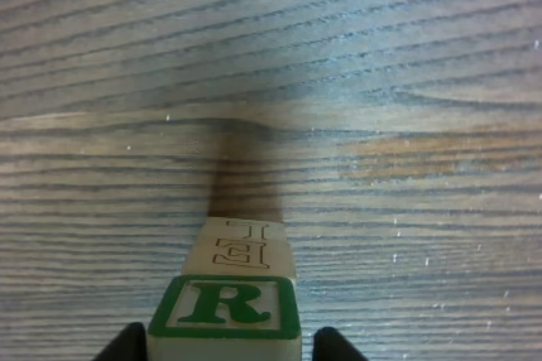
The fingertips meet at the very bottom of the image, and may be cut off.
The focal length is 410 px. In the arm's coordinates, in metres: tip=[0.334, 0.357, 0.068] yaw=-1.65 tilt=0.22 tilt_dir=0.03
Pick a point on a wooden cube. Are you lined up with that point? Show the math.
Wooden cube: at (225, 341)
Spot straight below the gripper: (242, 346)
Error right in the image ≈ -0.003 m
Error up in the image ≈ 0.010 m
Image right, in the arm's axes = (cos(yaw), sin(yaw)) = (cos(-1.65), sin(-1.65)) = (-0.079, -0.997)
Image up, in the arm's axes = (-sin(yaw), cos(yaw)) = (0.997, -0.079)
Move = error right × image right + error up × image up = -0.003 × (-0.079, -0.997) + 0.010 × (0.997, -0.079) = (0.010, 0.002) m
Goal = tip + move = (0.334, 0.357) + (0.010, 0.002) = (0.344, 0.359) m
Distance to move = √(0.010² + 0.002²) = 0.010 m
Lined up (within 0.02 m)? 0.010 < 0.02, so yes
